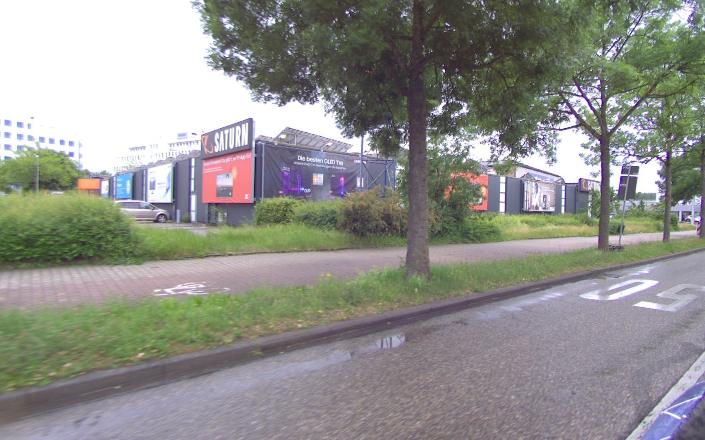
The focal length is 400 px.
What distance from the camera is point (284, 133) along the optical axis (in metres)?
25.0

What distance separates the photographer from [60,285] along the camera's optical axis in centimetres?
675

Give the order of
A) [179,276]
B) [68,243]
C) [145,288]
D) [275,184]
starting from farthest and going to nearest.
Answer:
1. [275,184]
2. [68,243]
3. [179,276]
4. [145,288]

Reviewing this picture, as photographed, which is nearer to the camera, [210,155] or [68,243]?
[68,243]

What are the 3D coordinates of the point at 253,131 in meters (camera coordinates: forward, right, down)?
(22.13, -5.50, -4.75)

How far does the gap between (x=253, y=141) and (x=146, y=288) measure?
53.8ft

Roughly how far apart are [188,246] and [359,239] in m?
6.01

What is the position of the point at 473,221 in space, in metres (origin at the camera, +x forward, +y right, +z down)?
(18.78, 5.76, 0.09)

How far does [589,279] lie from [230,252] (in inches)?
404

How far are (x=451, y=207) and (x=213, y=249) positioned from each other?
1143 centimetres

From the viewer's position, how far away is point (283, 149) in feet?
75.1

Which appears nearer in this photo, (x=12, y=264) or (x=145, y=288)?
(x=145, y=288)

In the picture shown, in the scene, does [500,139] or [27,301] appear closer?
[27,301]

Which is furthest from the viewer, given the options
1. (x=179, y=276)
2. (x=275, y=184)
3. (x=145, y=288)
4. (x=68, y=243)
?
(x=275, y=184)

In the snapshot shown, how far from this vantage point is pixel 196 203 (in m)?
30.0

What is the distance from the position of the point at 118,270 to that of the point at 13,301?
251cm

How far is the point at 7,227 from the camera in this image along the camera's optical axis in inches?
325

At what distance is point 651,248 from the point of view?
16171 millimetres

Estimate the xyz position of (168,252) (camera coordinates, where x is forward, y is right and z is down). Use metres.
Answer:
(10.23, -4.72, 0.80)

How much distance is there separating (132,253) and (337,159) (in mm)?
17014

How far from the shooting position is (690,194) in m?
31.6

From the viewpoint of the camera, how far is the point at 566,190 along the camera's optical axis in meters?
51.1

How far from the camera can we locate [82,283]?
274 inches
